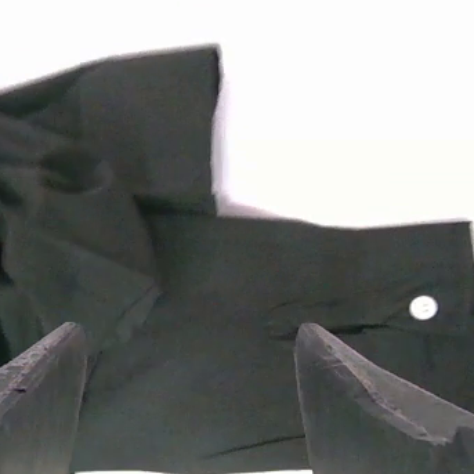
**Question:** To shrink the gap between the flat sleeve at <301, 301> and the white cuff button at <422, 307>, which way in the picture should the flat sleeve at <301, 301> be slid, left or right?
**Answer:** right

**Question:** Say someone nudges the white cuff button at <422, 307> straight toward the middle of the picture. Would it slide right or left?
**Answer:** left

